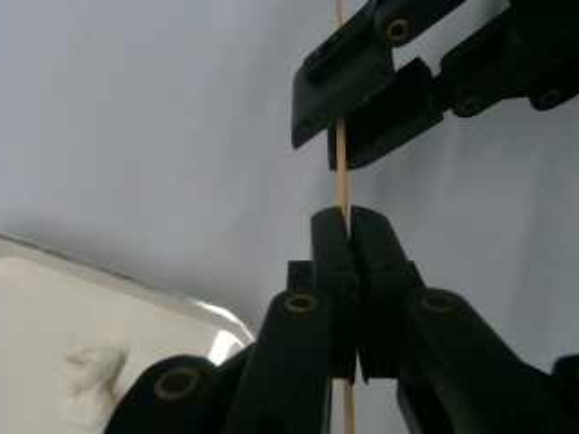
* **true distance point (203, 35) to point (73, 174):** 8.9 centimetres
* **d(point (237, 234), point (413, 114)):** 8.6 centimetres
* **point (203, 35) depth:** 18.9 centimetres
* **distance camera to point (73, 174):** 18.0 centimetres
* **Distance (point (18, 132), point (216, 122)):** 9.4 centimetres
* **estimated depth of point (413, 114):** 11.8 centimetres
